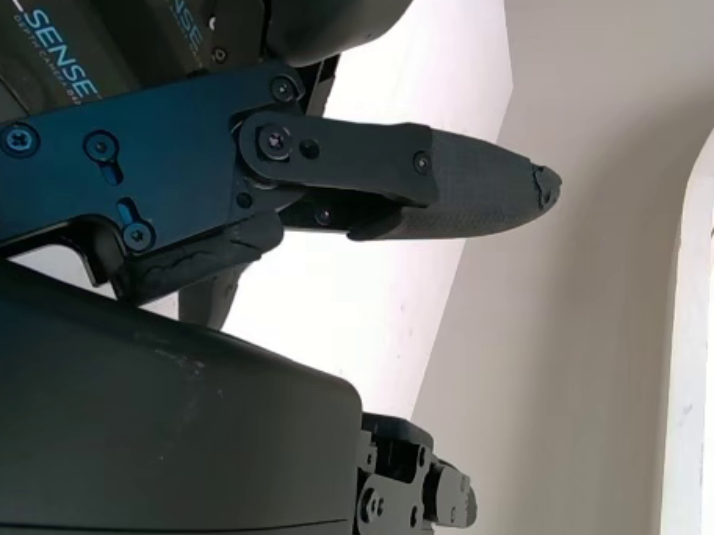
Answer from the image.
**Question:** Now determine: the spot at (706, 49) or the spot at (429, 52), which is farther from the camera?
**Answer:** In this photo, of the spot at (706, 49) and the spot at (429, 52), the more distant one is the spot at (706, 49).

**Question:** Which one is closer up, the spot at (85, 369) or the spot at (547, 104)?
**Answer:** When the spot at (85, 369) and the spot at (547, 104) are compared by distance to the camera, the closer is the spot at (85, 369).

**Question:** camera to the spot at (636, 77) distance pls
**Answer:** The camera is separated from the spot at (636, 77) by 94.8 centimeters.

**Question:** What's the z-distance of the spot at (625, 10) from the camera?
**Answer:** Measured from the camera, the spot at (625, 10) is 102.0 centimeters away.

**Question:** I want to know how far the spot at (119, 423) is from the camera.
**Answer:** The camera depth at the spot at (119, 423) is 6.3 centimeters.

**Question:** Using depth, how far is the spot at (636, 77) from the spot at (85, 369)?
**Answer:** The distance separating the spot at (636, 77) and the spot at (85, 369) is roughly 104.1 centimeters.

